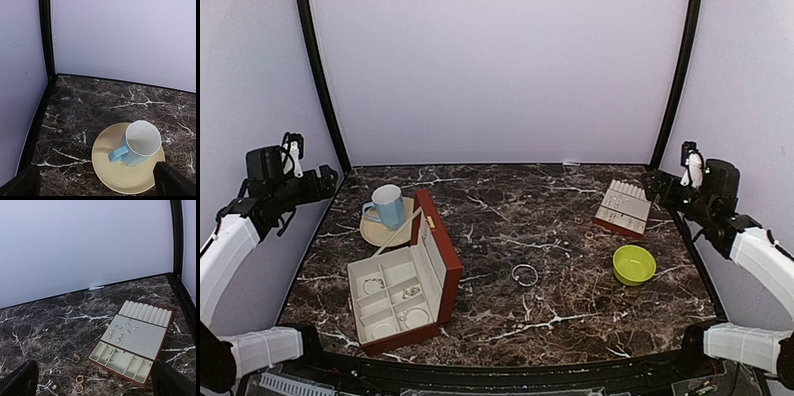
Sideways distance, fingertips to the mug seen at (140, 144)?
0.111 meters right
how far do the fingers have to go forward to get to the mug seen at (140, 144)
0.187 meters
